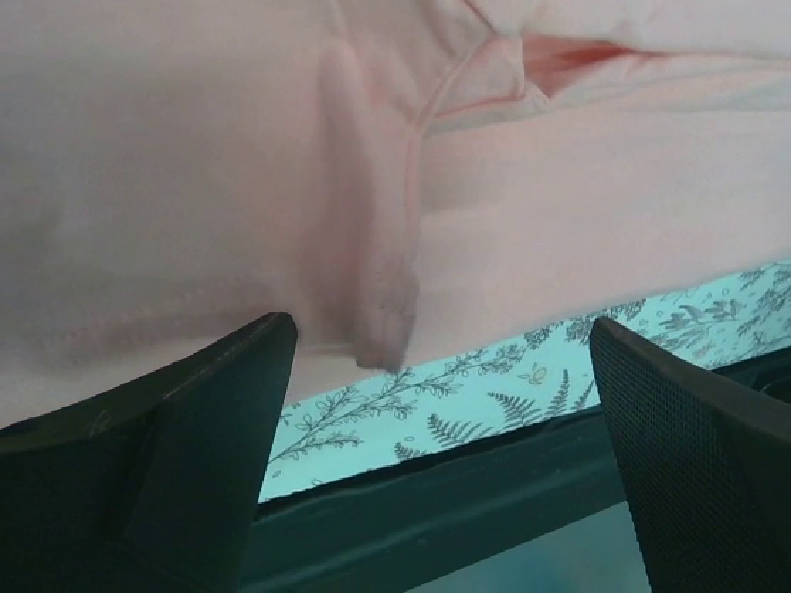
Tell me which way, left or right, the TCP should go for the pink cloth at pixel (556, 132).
Right, that's it.
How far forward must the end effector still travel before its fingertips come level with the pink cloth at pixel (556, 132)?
Approximately 6.6cm.
